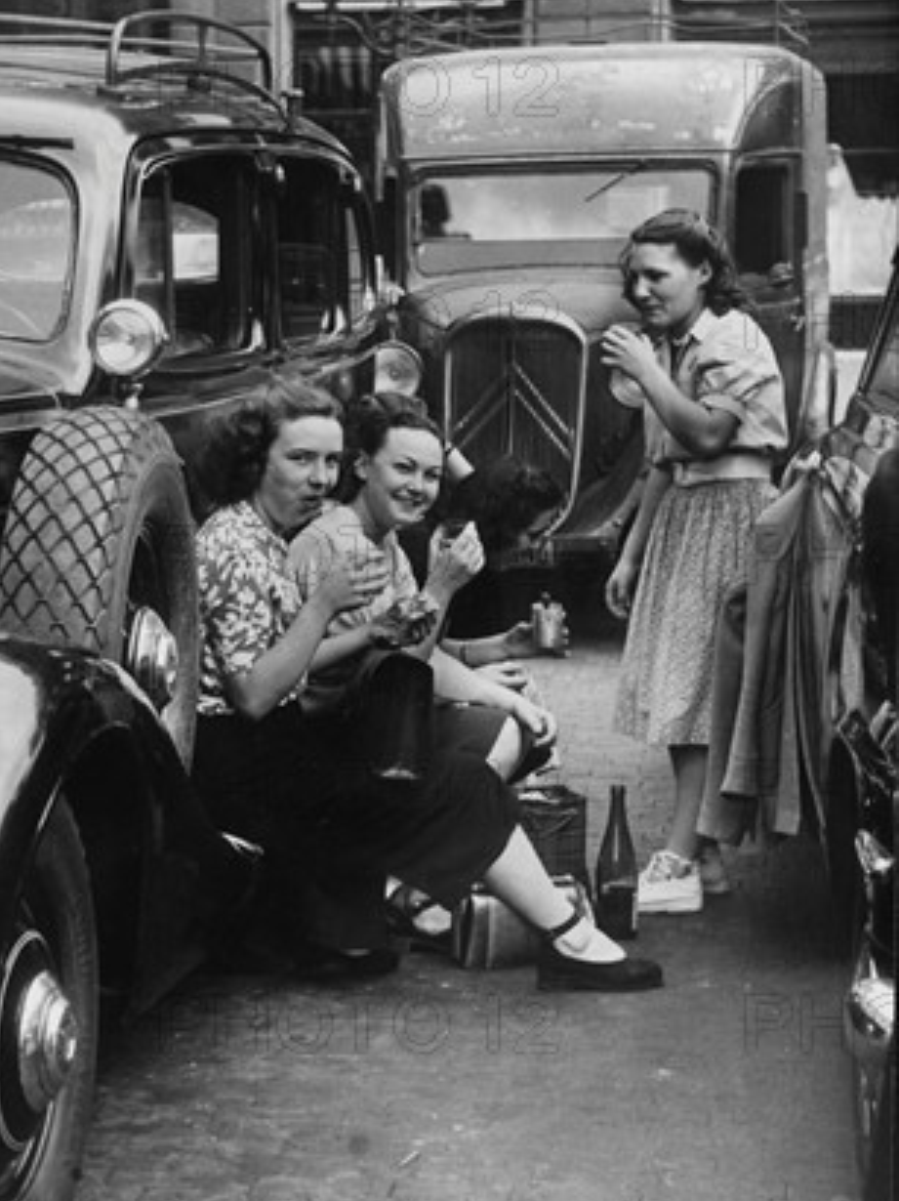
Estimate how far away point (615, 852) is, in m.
5.426
